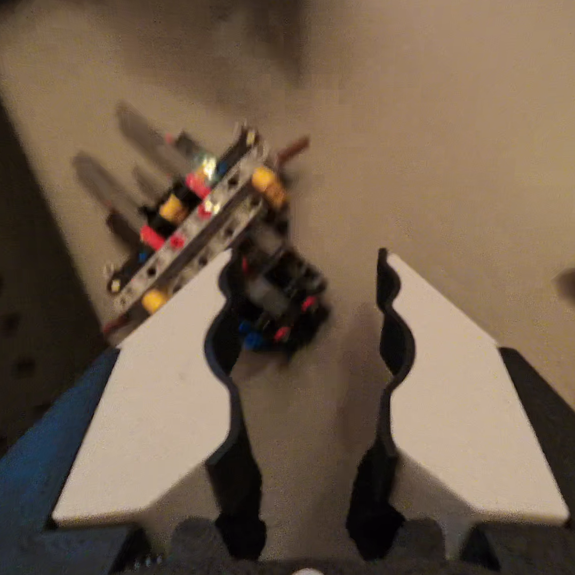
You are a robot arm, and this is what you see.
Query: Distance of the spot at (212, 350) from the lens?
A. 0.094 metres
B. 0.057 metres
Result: A
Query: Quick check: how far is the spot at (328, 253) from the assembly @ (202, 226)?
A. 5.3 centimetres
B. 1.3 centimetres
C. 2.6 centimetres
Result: A
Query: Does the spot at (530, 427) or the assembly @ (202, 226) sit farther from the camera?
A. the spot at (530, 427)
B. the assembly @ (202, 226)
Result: B
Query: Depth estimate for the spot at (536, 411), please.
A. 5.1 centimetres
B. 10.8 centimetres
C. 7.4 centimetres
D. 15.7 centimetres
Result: C
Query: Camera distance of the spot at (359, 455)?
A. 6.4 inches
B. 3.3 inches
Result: A
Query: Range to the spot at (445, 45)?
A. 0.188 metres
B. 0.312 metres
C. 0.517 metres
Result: A
